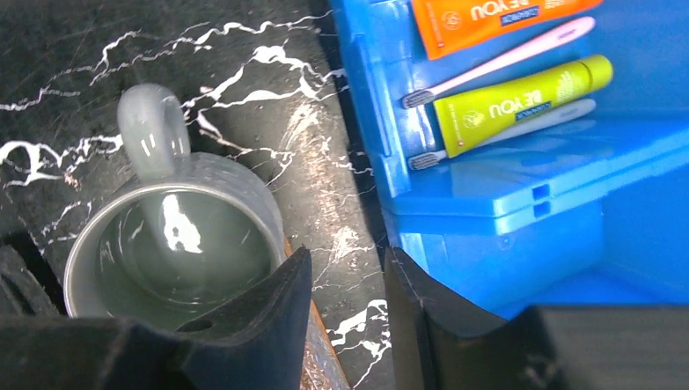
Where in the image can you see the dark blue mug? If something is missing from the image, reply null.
null
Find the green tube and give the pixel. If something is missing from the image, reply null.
[517, 98]
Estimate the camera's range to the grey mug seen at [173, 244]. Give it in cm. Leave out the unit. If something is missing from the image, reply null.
24.4
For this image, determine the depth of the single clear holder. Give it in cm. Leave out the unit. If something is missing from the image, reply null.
null
